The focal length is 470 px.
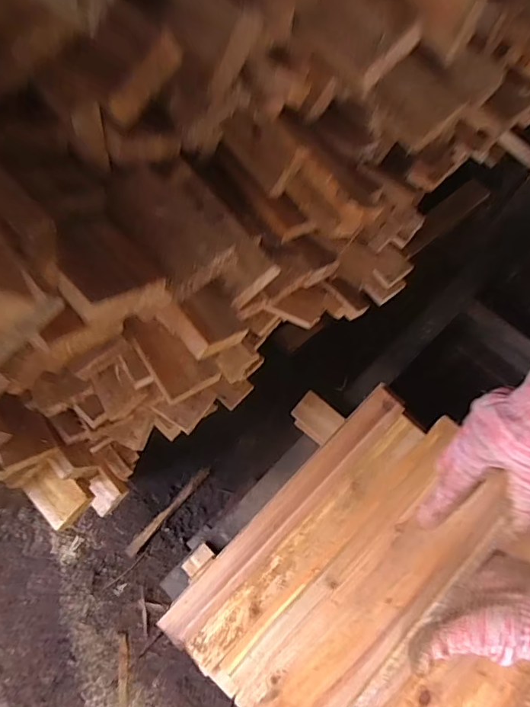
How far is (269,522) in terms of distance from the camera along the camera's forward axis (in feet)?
2.41

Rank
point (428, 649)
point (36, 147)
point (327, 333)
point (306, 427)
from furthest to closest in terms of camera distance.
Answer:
1. point (327, 333)
2. point (306, 427)
3. point (428, 649)
4. point (36, 147)

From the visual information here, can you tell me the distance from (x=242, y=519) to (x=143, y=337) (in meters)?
0.49

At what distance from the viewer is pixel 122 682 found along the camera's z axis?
2.712 ft

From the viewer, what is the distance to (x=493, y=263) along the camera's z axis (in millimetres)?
1092

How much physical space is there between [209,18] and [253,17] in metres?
0.03

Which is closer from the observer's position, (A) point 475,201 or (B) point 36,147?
(B) point 36,147

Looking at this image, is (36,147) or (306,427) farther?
(306,427)

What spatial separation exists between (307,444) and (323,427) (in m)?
0.05

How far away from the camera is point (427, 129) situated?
0.39 meters

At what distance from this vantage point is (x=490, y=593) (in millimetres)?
393

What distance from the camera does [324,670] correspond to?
0.40 m

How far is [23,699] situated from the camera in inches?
32.42

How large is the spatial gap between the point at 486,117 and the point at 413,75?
149 mm

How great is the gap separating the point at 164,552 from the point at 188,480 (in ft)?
0.46

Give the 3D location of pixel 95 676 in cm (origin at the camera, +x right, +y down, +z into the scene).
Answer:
(-29.8, 57.0, 83.4)

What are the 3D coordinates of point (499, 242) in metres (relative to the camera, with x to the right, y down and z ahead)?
(0.535, -0.253, 1.073)

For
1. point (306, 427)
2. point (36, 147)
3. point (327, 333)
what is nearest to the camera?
point (36, 147)

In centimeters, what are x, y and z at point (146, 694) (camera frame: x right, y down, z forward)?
(-20.6, 59.4, 82.3)

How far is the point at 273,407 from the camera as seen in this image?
965 millimetres

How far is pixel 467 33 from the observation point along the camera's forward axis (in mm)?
341

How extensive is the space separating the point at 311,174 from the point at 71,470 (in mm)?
399

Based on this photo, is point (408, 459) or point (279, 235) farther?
point (408, 459)
